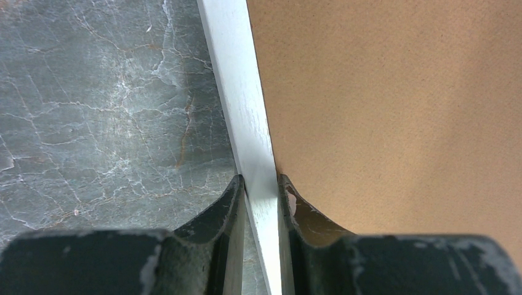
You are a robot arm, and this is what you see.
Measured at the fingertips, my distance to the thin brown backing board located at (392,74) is 10 cm.
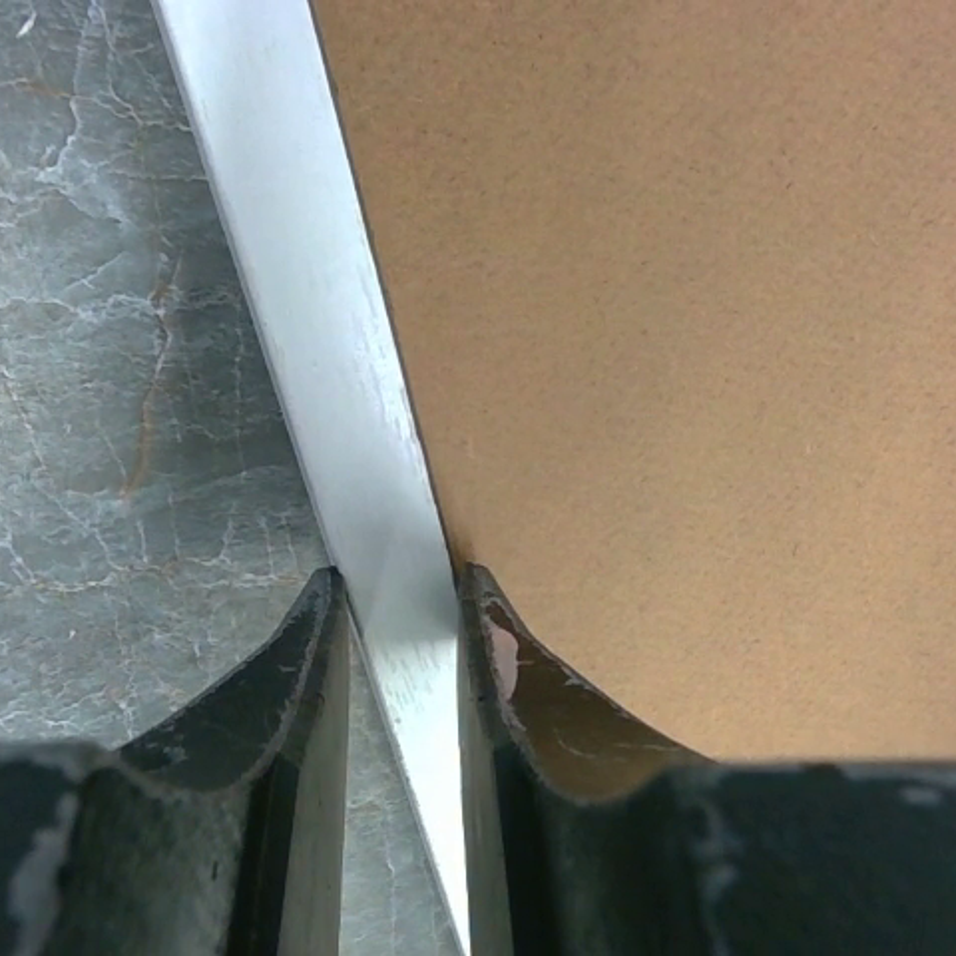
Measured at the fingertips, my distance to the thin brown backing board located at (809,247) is 9 cm.
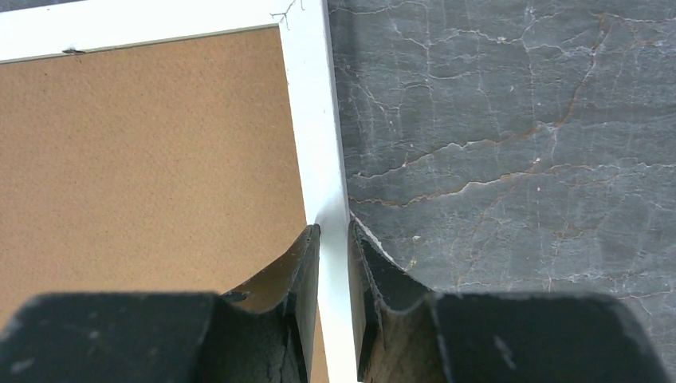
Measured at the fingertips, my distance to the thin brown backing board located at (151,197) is 9 cm.
